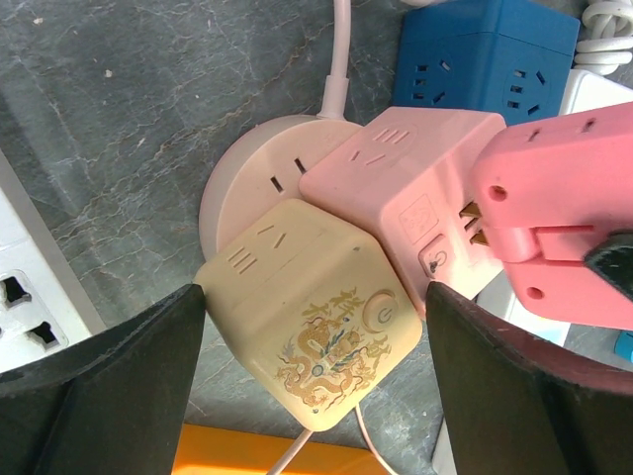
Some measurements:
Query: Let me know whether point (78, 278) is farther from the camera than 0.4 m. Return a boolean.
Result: false
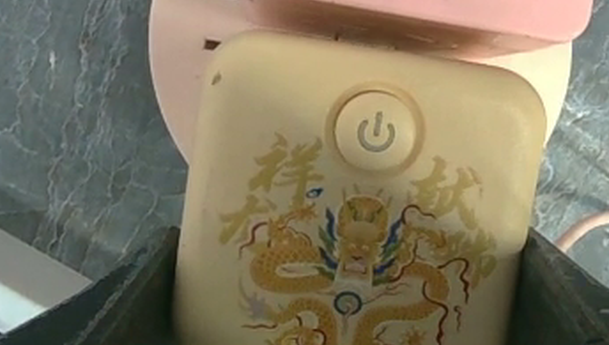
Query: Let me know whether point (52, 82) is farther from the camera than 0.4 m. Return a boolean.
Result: false
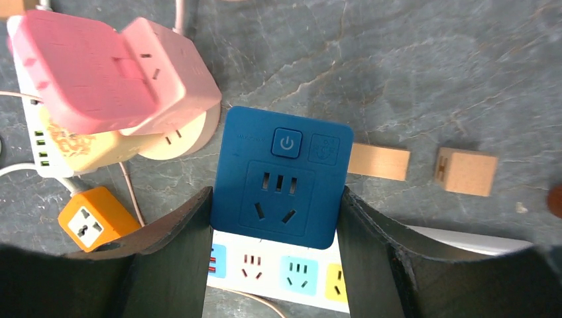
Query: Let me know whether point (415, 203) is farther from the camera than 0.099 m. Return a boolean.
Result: true
